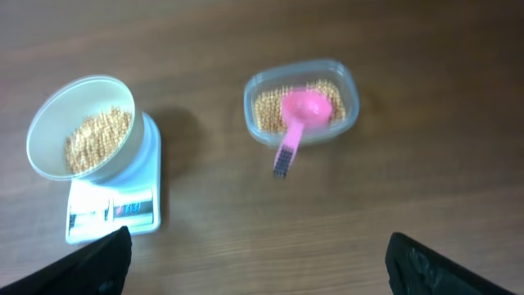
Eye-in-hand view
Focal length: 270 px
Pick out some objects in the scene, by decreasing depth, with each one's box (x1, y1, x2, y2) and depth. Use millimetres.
- translucent plastic bowl: [26, 75, 144, 182], 427 mm
- pink measuring spoon: [273, 89, 332, 178], 418 mm
- white kitchen scale: [66, 113, 161, 243], 414 mm
- clear plastic container: [244, 60, 359, 147], 413 mm

